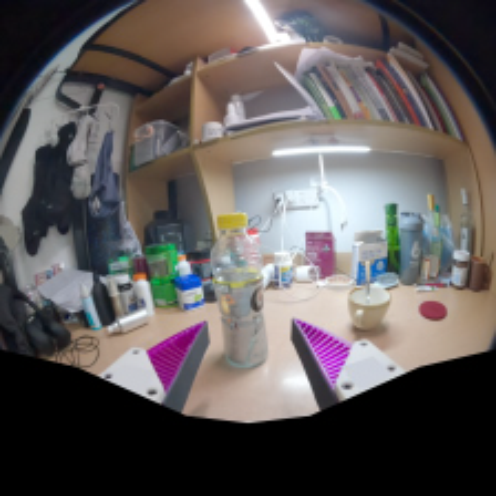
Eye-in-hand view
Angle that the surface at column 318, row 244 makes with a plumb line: 6°
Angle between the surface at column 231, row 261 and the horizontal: 75°
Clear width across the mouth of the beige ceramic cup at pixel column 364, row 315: 90mm
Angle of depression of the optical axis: 8°
